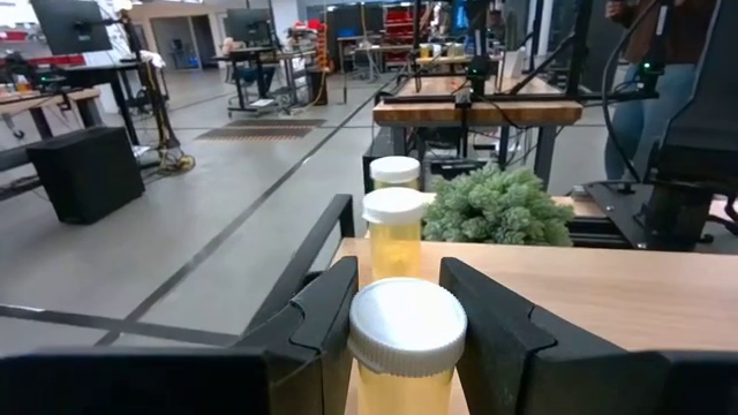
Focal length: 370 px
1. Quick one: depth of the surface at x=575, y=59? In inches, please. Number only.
54.1
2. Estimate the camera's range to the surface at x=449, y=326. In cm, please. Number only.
8.0
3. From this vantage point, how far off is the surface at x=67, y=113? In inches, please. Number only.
112.9
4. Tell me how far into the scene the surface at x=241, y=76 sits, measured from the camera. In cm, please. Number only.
540.1
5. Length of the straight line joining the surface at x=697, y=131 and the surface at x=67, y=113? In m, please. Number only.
3.726
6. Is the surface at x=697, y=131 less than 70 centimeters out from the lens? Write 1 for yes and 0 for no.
1
